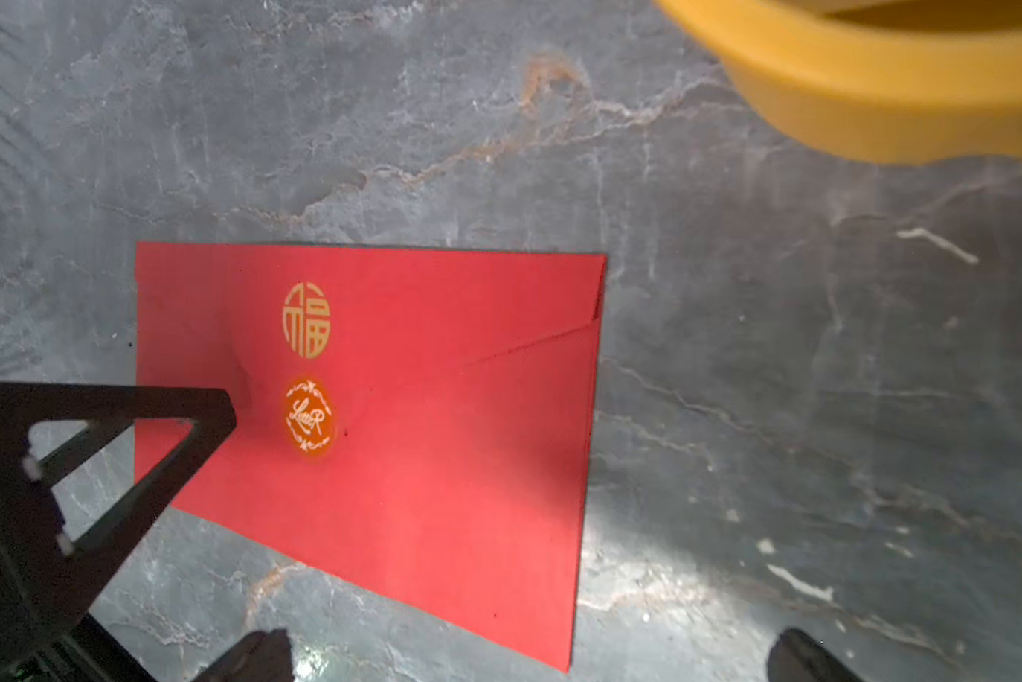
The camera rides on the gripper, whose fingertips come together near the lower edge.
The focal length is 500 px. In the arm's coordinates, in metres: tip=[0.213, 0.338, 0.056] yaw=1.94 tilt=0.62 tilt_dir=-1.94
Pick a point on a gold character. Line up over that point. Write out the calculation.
Gold character: pixel (306, 319)
Where the gripper would land: (610, 561)
Offset right in the picture ≈ -0.115 m
Offset up in the picture ≈ 0.063 m
Picture right, in the arm's axes = (cos(yaw), sin(yaw)) = (cos(1.94), sin(1.94)) = (-0.361, 0.933)
Picture up, in the arm's axes = (-sin(yaw), cos(yaw)) = (-0.933, -0.361)
Move = offset right × picture right + offset up × picture up = -0.115 × (-0.361, 0.933) + 0.063 × (-0.933, -0.361) = (-0.017, -0.130) m
Target = tip + move = (0.213, 0.338) + (-0.017, -0.130) = (0.196, 0.208) m
Distance to move = √((-0.017)² + (-0.130)²) = 0.131 m
Lined up to begin with (within 0.02 m)? 0.131 ≥ 0.02, so no
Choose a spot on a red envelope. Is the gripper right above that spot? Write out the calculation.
Red envelope: pixel (430, 468)
Where the gripper would land: (610, 561)
Offset right in the picture ≈ -0.060 m
Offset up in the picture ≈ 0.017 m
Picture right, in the arm's axes = (cos(yaw), sin(yaw)) = (cos(1.94), sin(1.94)) = (-0.361, 0.933)
Picture up, in the arm's axes = (-sin(yaw), cos(yaw)) = (-0.933, -0.361)
Move = offset right × picture right + offset up × picture up = -0.060 × (-0.361, 0.933) + 0.017 × (-0.933, -0.361) = (0.006, -0.062) m
Target = tip + move = (0.213, 0.338) + (0.006, -0.062) = (0.219, 0.276) m
Distance to move = √(0.006² + (-0.062)²) = 0.062 m
Lined up (within 0.02 m)? 0.062 ≥ 0.02, so no
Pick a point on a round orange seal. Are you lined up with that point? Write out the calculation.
Round orange seal: pixel (308, 418)
Where the gripper would land: (610, 561)
Offset right in the picture ≈ -0.115 m
Offset up in the picture ≈ 0.029 m
Picture right, in the arm's axes = (cos(yaw), sin(yaw)) = (cos(1.94), sin(1.94)) = (-0.361, 0.933)
Picture up, in the arm's axes = (-sin(yaw), cos(yaw)) = (-0.933, -0.361)
Move = offset right × picture right + offset up × picture up = -0.115 × (-0.361, 0.933) + 0.029 × (-0.933, -0.361) = (0.014, -0.118) m
Target = tip + move = (0.213, 0.338) + (0.014, -0.118) = (0.227, 0.220) m
Distance to move = √(0.014² + (-0.118)²) = 0.119 m
Lined up (within 0.02 m)? 0.119 ≥ 0.02, so no
